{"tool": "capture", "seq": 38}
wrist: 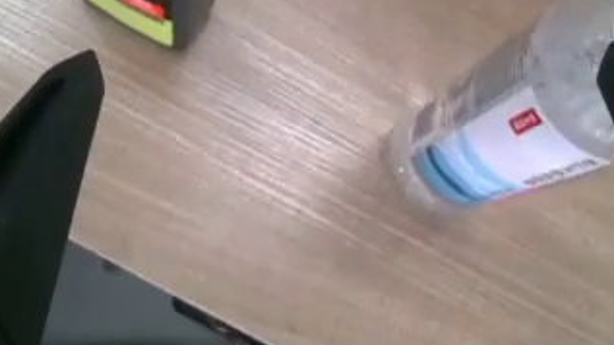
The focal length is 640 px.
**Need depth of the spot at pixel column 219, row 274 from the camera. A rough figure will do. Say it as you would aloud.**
Thirty-two centimetres.

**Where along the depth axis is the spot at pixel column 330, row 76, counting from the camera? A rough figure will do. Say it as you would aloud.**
Thirty-five centimetres.

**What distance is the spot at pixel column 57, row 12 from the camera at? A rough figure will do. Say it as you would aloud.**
Thirty-three centimetres.

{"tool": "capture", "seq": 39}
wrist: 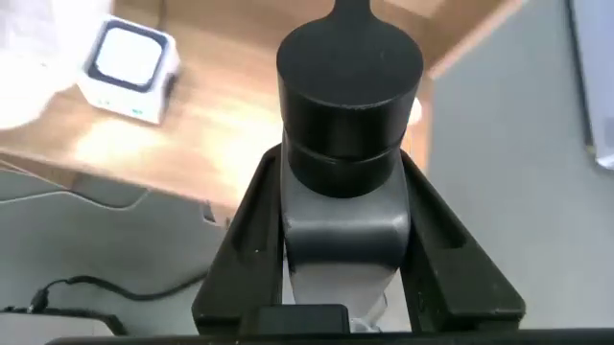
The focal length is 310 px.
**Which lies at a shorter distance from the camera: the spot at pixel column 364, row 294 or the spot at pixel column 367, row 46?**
The spot at pixel column 367, row 46.

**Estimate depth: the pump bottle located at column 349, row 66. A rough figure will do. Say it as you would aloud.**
Seven centimetres.

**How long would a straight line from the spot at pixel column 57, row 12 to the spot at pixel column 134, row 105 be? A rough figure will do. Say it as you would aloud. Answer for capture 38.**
Seven centimetres.

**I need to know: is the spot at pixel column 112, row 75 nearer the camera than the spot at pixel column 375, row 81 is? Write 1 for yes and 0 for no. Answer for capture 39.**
0

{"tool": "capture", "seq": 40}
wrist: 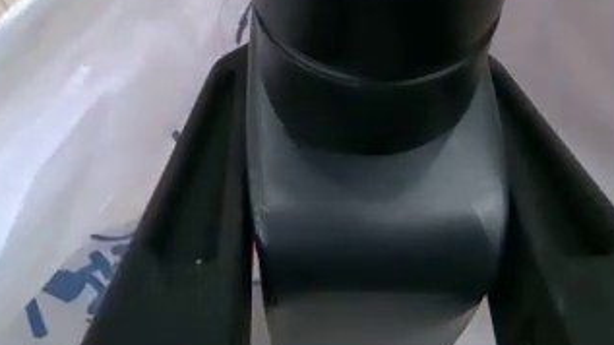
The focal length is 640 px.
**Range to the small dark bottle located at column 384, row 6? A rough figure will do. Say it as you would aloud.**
Six centimetres.

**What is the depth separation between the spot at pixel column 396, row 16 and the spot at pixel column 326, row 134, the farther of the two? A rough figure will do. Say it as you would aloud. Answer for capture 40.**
Two centimetres.

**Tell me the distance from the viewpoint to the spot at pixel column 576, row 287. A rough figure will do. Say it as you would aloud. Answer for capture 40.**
Eight centimetres.

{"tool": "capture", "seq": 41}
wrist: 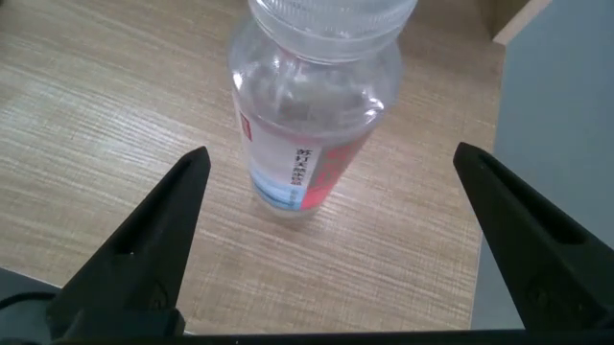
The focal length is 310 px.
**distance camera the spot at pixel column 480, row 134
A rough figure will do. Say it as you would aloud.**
Twenty-nine centimetres.

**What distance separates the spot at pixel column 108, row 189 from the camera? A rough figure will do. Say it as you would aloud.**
Twenty-four centimetres.

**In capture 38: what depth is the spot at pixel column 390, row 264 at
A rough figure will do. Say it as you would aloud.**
Thirty-four centimetres.

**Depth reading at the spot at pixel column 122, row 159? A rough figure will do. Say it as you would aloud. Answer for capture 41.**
Twenty-five centimetres.

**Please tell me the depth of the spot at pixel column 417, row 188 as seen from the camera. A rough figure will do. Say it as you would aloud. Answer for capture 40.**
Nine centimetres.

